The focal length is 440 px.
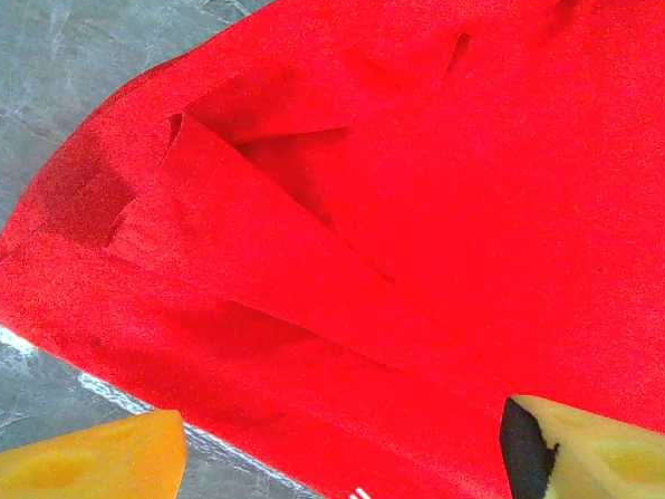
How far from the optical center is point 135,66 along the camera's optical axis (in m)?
0.144

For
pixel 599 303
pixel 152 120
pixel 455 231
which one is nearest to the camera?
pixel 152 120

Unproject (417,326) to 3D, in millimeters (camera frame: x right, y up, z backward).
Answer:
(36, -32, -184)

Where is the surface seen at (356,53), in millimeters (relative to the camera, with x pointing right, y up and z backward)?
(8, 69, -154)

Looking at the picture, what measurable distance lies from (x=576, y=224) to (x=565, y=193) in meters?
0.017

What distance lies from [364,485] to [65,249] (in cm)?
14.9

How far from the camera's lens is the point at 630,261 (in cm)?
21.8

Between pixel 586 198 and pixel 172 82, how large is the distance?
18.4cm

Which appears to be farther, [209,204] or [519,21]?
[519,21]

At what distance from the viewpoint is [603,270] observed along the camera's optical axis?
213mm

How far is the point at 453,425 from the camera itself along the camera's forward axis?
19.1 cm

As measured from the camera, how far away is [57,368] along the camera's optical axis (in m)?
0.150

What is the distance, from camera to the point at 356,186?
6.78 inches

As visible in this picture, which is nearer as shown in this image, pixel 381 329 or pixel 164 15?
pixel 164 15

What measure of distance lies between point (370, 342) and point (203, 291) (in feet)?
0.225

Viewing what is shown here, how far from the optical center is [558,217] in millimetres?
201

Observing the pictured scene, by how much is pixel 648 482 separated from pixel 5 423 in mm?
181

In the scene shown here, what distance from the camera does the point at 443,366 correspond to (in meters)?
0.190

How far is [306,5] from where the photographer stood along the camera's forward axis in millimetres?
144

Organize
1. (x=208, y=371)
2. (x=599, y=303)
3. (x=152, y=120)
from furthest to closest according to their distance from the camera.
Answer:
1. (x=599, y=303)
2. (x=208, y=371)
3. (x=152, y=120)

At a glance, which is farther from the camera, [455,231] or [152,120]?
[455,231]

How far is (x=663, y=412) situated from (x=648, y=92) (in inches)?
6.82

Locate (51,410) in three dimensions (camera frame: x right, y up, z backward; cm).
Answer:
(-9.8, -5.6, -15.2)
